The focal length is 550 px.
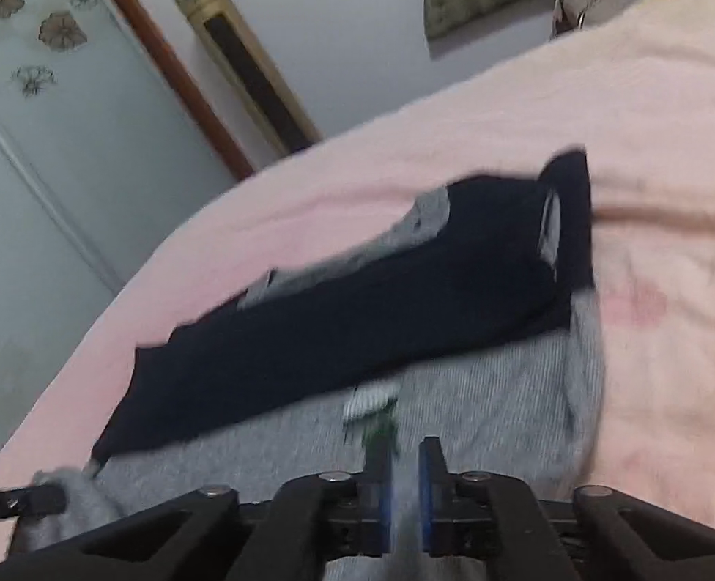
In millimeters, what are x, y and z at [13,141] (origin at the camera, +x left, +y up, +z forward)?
(815, 359, 1084)

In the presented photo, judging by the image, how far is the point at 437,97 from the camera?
2.488 ft

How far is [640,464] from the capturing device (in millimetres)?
184

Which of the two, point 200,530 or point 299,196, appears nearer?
point 200,530

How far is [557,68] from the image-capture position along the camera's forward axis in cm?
59.1

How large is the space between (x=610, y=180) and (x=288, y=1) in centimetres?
144.9

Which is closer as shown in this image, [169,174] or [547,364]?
[547,364]

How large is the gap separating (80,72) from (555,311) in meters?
1.542

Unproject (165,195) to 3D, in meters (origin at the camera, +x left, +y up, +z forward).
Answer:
(0.556, 0.276, 1.514)

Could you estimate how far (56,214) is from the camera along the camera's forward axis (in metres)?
1.144

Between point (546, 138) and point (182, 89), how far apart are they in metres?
1.533

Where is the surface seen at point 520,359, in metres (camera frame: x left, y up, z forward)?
(-0.077, -0.032, 0.251)

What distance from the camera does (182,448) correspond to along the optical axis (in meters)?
0.365

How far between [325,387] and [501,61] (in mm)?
1412

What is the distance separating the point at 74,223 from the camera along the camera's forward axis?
1.188 meters

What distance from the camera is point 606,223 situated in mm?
307

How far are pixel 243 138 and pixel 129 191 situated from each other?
51.6 cm

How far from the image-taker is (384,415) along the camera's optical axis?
10.93 inches

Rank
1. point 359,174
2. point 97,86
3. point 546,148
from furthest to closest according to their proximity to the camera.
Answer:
point 97,86 > point 359,174 > point 546,148

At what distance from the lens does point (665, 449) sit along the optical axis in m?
0.181

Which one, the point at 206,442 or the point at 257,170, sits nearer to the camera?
the point at 206,442

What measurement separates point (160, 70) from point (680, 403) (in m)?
1.826

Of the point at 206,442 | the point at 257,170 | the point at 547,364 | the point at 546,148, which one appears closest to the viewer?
the point at 547,364
